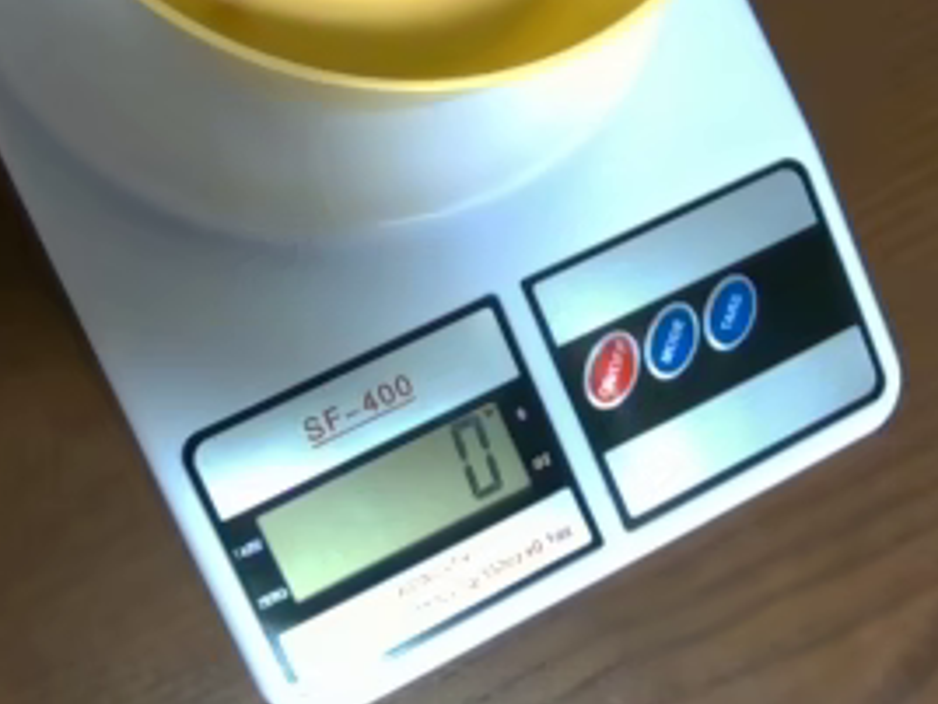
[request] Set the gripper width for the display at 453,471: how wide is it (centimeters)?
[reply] 1.8 centimeters
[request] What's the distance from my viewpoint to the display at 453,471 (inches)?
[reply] 8.9 inches
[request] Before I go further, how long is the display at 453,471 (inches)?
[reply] 2.0 inches
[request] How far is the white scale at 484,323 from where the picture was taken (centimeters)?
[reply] 22.6 centimeters
